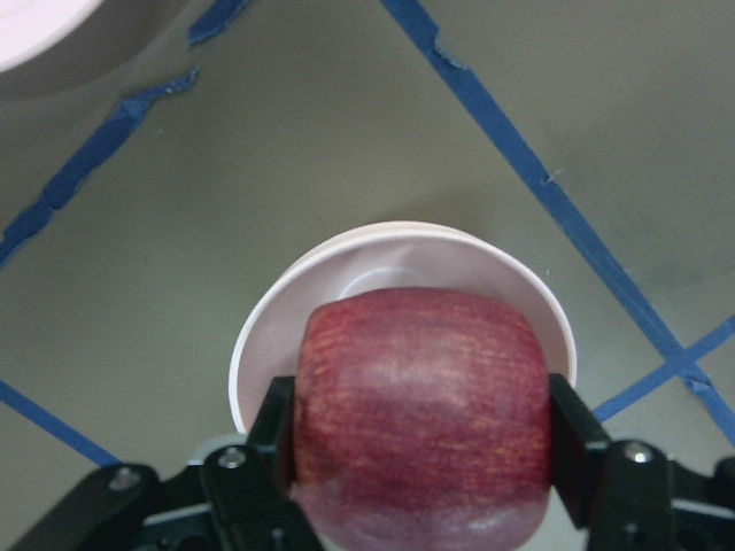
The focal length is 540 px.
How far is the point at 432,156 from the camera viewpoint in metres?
0.21

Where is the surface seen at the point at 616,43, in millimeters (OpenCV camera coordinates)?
(87, -84, 196)

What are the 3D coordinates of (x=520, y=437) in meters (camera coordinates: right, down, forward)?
(0.034, 0.039, 0.128)

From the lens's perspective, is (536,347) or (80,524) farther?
(536,347)

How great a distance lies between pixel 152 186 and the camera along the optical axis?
0.683 feet

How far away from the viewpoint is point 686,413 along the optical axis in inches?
10.52

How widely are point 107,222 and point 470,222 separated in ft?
0.48

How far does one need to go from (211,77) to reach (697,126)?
0.611 ft

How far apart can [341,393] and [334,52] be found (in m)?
0.12

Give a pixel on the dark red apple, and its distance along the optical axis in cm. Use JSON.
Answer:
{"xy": [420, 412], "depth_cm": 12.7}

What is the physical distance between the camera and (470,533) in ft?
0.41

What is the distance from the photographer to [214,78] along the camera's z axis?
0.19 metres

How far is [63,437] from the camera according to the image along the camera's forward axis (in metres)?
0.25

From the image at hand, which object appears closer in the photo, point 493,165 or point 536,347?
point 536,347

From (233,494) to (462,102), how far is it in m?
0.16

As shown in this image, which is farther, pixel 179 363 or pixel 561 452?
pixel 179 363

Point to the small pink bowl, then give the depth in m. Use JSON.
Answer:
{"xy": [403, 247], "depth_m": 0.201}

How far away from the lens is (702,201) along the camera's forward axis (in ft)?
0.73

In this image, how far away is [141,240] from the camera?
0.22m
